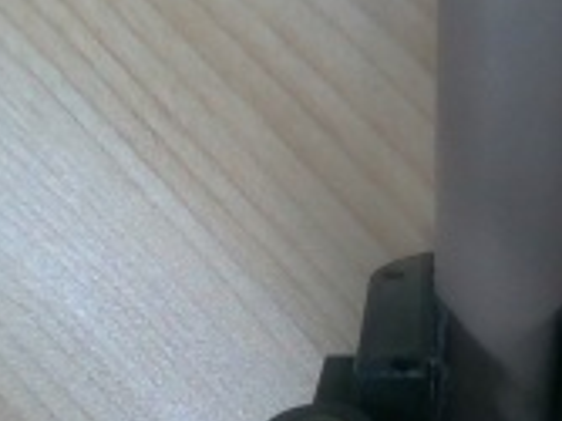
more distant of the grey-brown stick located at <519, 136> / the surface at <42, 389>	The surface at <42, 389>
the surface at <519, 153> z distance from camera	69 millimeters
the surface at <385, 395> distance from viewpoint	73 millimeters
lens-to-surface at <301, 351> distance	125 millimeters
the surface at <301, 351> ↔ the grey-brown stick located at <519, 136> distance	68 millimeters
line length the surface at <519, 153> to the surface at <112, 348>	84 millimeters
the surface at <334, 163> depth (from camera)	128 millimeters
